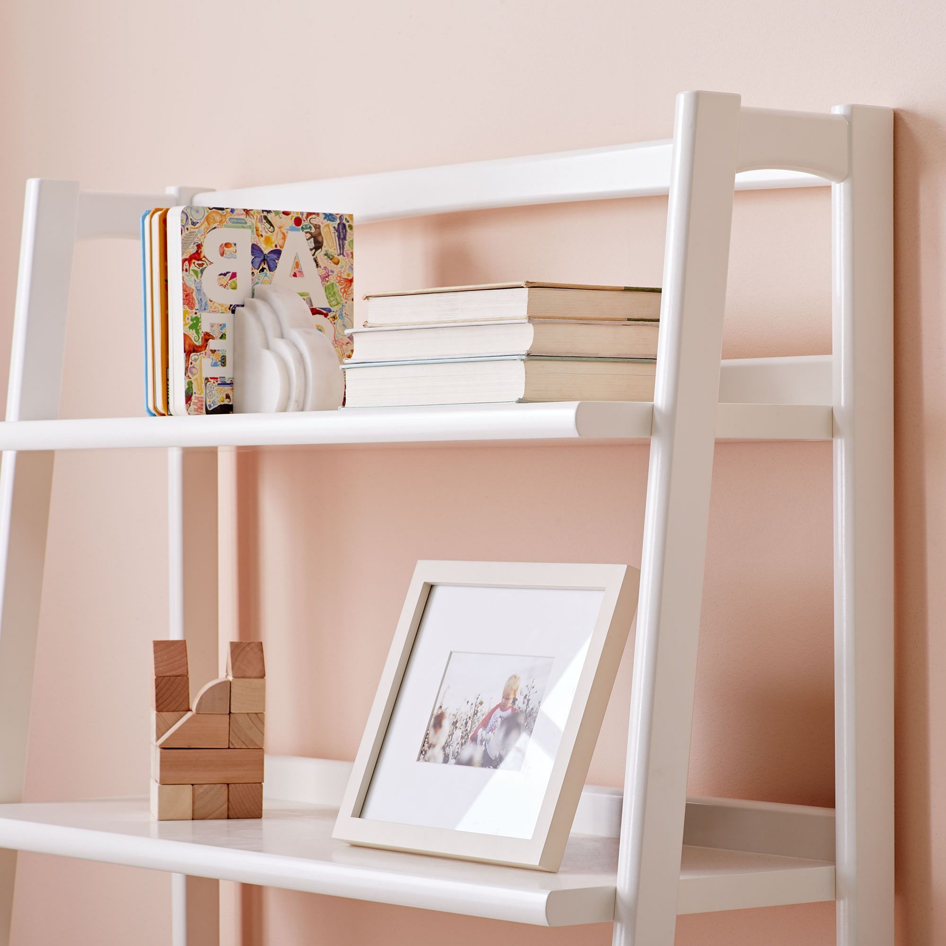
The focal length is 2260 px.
Guess the length of the framed photograph at x=489, y=709. (in meters) Format: JSON
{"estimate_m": 0.25}
Grasp planning: width of the stacked wooden block toy at x=208, y=737, in meters? Format: JSON
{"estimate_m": 0.09}
How long is the stacked wooden block toy at x=208, y=737 at its longest point, in meters? Format: JSON
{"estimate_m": 0.15}
